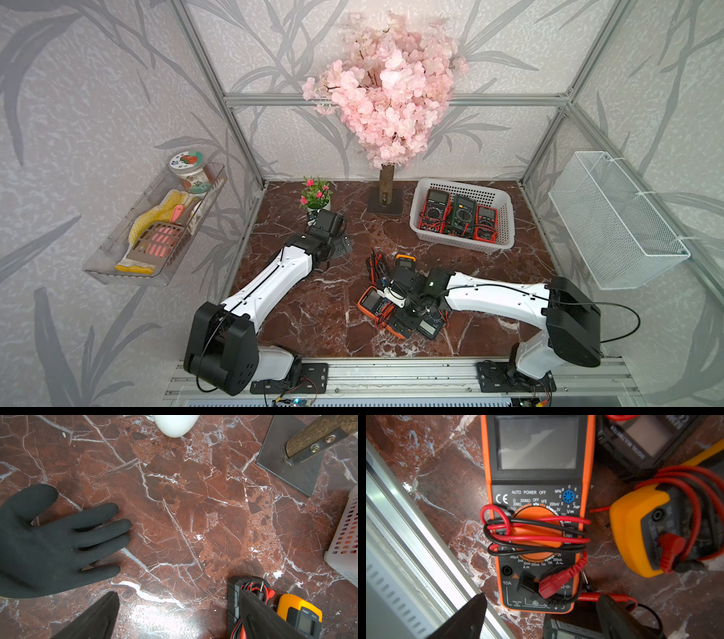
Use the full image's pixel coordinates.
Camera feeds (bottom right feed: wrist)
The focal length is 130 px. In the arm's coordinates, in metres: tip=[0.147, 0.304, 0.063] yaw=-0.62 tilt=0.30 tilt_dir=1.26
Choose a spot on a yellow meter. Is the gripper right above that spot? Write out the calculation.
Yellow meter: pixel (637, 535)
Spot straight below the gripper: (542, 593)
Gap right in the picture ≈ 0.067 m
Gap up in the picture ≈ 0.045 m
Picture right, in the arm's axes = (cos(yaw), sin(yaw)) = (cos(-0.62), sin(-0.62)) = (0.814, -0.581)
Picture up, in the arm's axes = (-sin(yaw), cos(yaw)) = (0.581, 0.814)
Move = gap right × picture right + gap up × picture up = 0.067 × (0.814, -0.581) + 0.045 × (0.581, 0.814) = (0.081, -0.002) m
New position = tip + move = (0.147, 0.304) + (0.081, -0.002) = (0.228, 0.302) m
Length of the move = √(0.081² + (-0.002)²) = 0.081 m
Lined up (within 0.02 m)? 0.081 ≥ 0.02, so no
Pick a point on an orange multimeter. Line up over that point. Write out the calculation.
Orange multimeter: pixel (536, 473)
Spot straight below the gripper: (542, 593)
Gap right in the picture ≈ -0.006 m
Gap up in the picture ≈ 0.087 m
Picture right, in the arm's axes = (cos(yaw), sin(yaw)) = (cos(-0.62), sin(-0.62)) = (0.814, -0.581)
Picture up, in the arm's axes = (-sin(yaw), cos(yaw)) = (0.581, 0.814)
Move = gap right × picture right + gap up × picture up = -0.006 × (0.814, -0.581) + 0.087 × (0.581, 0.814) = (0.046, 0.074) m
New position = tip + move = (0.147, 0.304) + (0.046, 0.074) = (0.193, 0.378) m
Length of the move = √(0.046² + 0.074²) = 0.087 m
Lined up before moving (within 0.02 m)? 0.087 ≥ 0.02, so no
